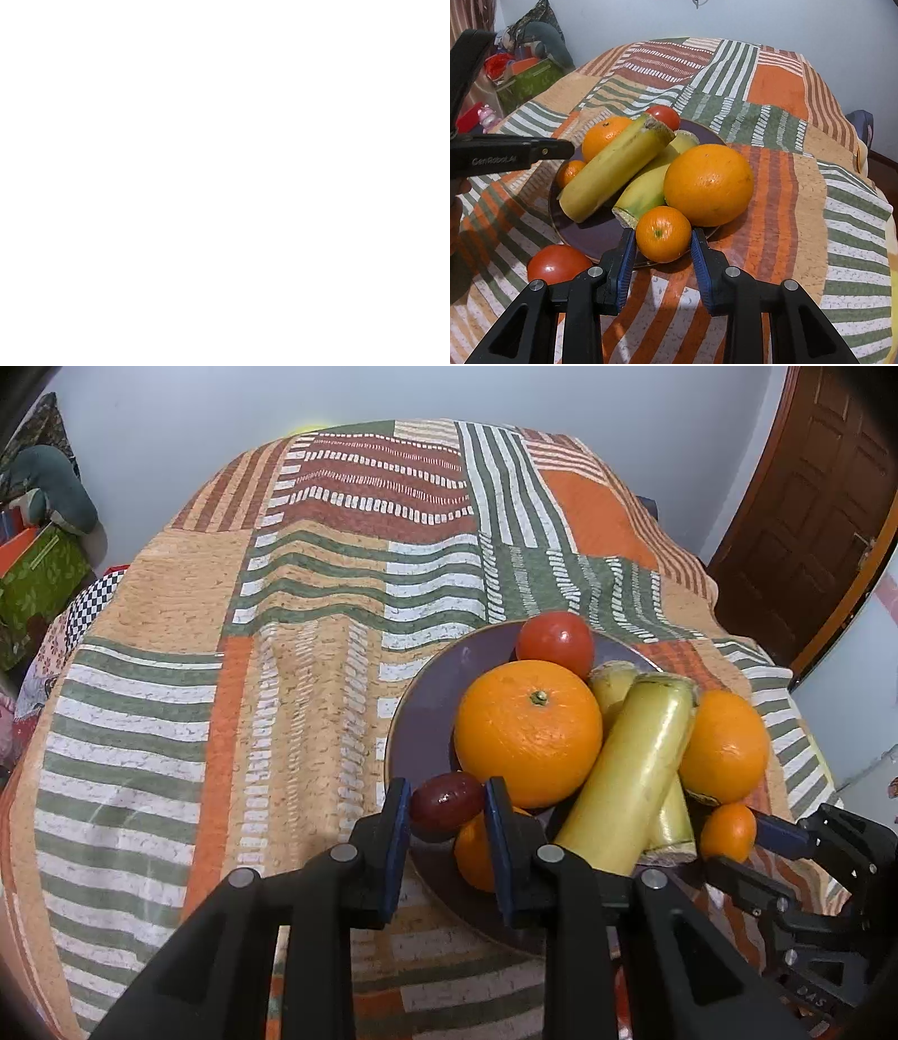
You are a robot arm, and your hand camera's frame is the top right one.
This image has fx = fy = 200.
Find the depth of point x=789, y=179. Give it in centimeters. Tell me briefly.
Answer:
The depth of point x=789, y=179 is 17.6 cm.
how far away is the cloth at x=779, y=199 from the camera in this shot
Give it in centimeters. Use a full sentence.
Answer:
The cloth at x=779, y=199 lies at roughly 16.1 cm from the camera.
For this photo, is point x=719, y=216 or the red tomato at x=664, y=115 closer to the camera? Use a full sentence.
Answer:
Comparing point x=719, y=216 and the red tomato at x=664, y=115, the smaller distance from the camera belongs to point x=719, y=216.
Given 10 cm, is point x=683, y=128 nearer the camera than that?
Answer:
No.
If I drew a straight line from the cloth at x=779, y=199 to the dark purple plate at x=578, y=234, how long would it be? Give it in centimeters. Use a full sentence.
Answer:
The cloth at x=779, y=199 and the dark purple plate at x=578, y=234 are 18.3 cm apart.
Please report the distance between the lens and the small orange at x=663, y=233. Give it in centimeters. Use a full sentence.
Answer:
From the viewpoint of this photo, the small orange at x=663, y=233 is 10.9 cm away.
